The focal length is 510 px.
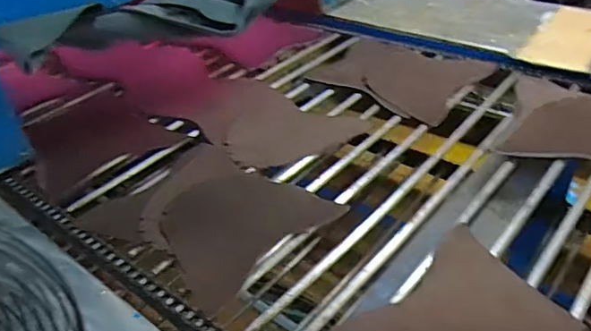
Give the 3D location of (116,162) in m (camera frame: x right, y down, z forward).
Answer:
(-0.330, -0.006, 0.949)

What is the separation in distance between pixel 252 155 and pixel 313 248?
245 millimetres

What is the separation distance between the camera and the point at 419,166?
2.744 ft

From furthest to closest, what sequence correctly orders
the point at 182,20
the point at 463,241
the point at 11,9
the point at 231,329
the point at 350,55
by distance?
the point at 350,55
the point at 182,20
the point at 11,9
the point at 463,241
the point at 231,329

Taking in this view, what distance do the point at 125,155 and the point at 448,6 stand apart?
881 mm

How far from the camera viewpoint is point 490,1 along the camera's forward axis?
4.270 feet

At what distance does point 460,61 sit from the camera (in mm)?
1094

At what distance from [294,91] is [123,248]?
19.57 inches

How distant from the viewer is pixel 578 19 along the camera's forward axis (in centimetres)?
113.6

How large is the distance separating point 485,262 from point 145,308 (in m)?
0.426

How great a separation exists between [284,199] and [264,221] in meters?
0.051

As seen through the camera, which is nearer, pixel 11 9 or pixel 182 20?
pixel 11 9

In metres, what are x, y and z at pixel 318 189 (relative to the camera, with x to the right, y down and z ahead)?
(0.036, 0.037, 0.805)

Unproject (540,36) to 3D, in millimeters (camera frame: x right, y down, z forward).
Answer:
(533, -282, 1110)

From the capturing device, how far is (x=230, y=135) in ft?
3.065

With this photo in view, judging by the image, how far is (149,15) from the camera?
949 mm

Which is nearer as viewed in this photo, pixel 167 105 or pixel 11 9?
pixel 11 9

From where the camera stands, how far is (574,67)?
984mm

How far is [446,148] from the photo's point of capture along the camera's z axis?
86.7cm

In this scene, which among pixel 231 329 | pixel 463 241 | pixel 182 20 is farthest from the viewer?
pixel 182 20

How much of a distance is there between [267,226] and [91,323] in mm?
268

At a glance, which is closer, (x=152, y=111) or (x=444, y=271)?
(x=444, y=271)

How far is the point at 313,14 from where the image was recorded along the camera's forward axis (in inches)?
52.20
